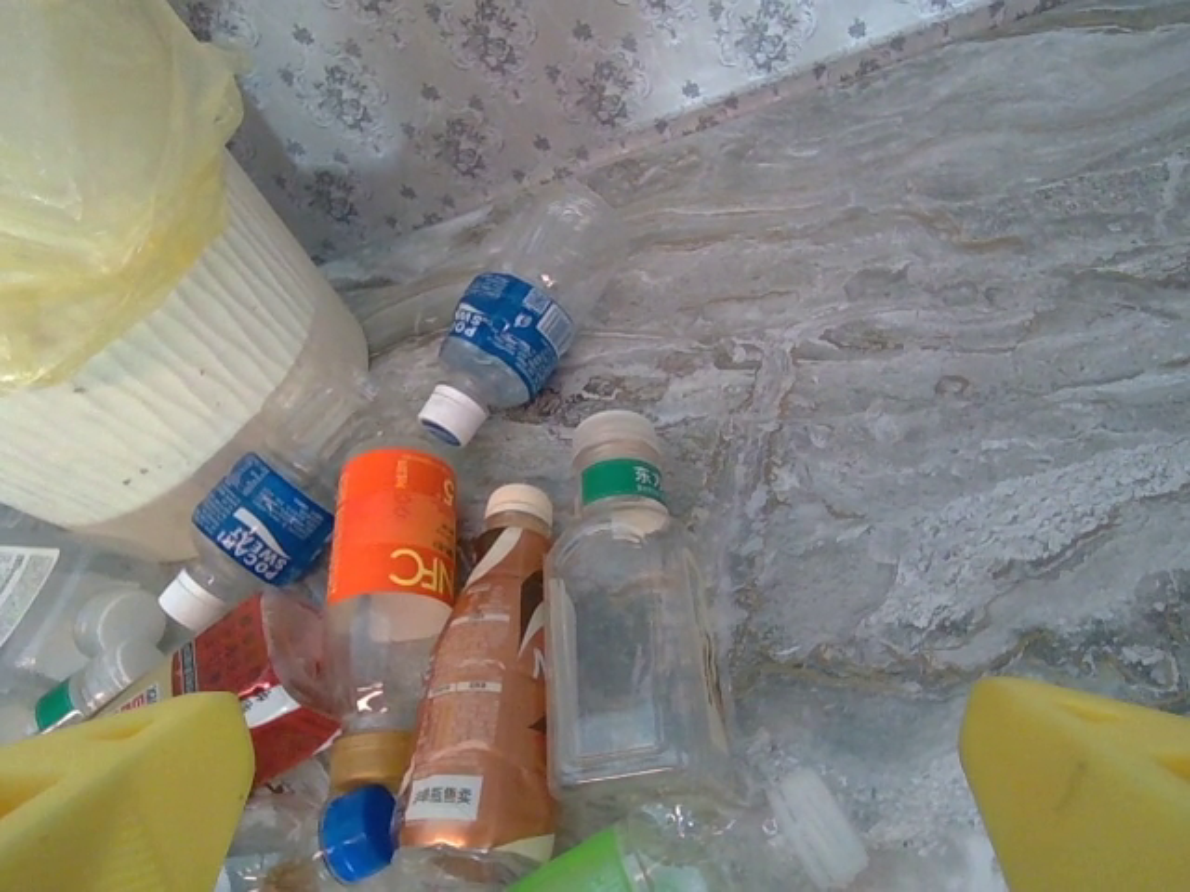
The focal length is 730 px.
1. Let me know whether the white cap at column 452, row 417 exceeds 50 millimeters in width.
No
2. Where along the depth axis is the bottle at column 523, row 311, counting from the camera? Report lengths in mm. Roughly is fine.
382 millimeters
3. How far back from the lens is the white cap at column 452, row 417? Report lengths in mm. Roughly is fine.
377 millimeters
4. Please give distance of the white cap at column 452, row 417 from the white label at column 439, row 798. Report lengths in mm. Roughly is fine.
192 millimeters
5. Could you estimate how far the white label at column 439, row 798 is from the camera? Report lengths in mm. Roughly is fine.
240 millimeters
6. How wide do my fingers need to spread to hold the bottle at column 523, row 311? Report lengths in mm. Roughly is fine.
62 millimeters
